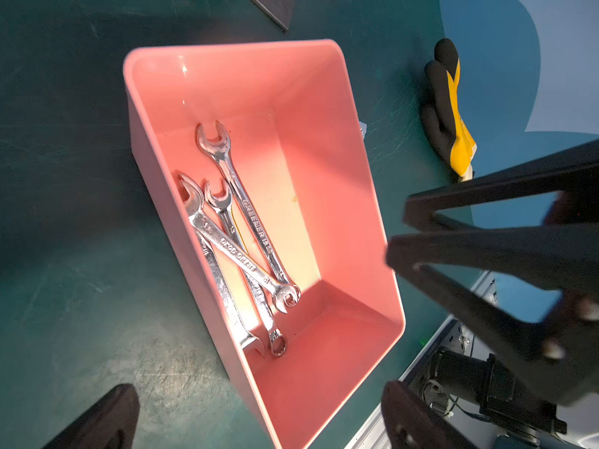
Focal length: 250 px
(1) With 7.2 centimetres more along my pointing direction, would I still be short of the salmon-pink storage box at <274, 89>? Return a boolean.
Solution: True
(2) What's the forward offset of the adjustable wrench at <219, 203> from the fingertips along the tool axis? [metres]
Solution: 0.138 metres.
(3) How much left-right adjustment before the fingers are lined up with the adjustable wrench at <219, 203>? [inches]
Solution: 1.5 inches to the left.
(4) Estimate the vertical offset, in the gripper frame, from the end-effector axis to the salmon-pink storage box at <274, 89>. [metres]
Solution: 0.091 metres up.
